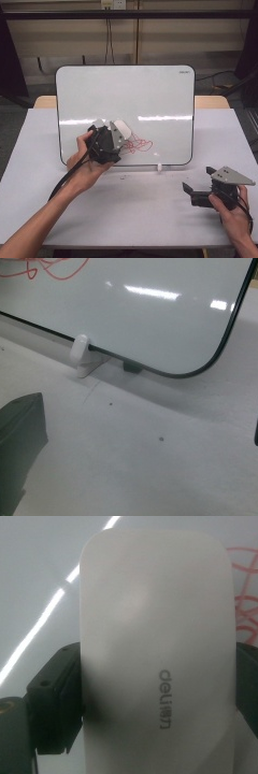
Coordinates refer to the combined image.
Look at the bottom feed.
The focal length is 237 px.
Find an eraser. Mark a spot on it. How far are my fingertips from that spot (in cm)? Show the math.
Where the fingertips would meet: at (155, 659), depth ≈ 11.4 cm
Eraser: at (157, 648), depth ≈ 8.6 cm
Forward = object depth - fingertip depth = 8.6 - 11.4 = -2.8 cm
Right of the fingertips ≈ -0.2 cm
Down from the fingertips ≈ -0.6 cm
Distance = √(forward² + right² + down²) = √((-2.8)² + (-0.2)² + (-0.6)²) = 2.9 cm
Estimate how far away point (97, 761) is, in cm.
8.9
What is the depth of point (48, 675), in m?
0.073
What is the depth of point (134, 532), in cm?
8.8
